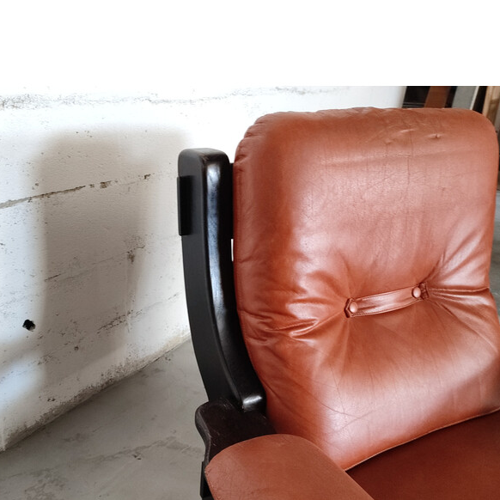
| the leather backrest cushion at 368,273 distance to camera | 1131mm |
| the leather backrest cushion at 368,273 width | 513mm |
